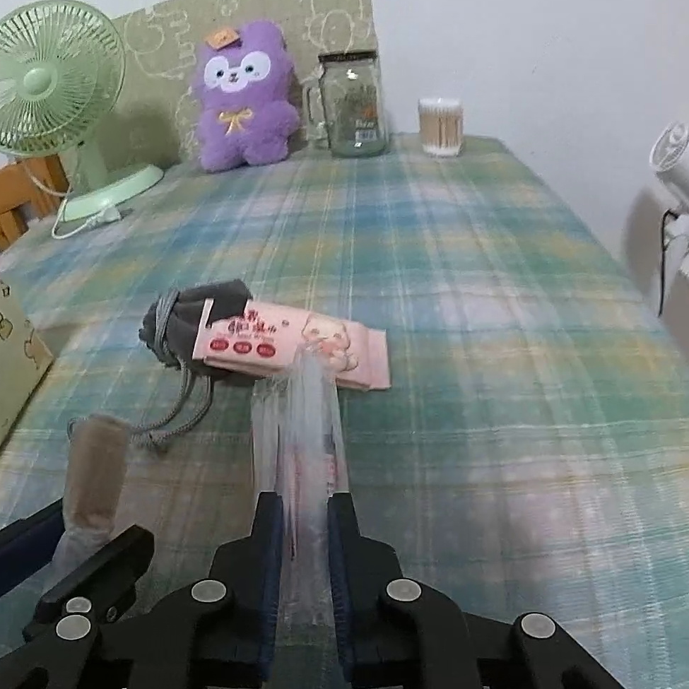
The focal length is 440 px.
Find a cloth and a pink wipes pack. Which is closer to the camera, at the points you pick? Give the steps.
Cloth: pixel (543, 458), depth ~ 15.9 cm
Pink wipes pack: pixel (256, 343), depth ~ 19.6 cm
Compare the depths: 15.9 < 19.6
Answer: cloth
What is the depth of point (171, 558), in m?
0.155
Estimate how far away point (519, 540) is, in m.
0.138
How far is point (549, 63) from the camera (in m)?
0.409
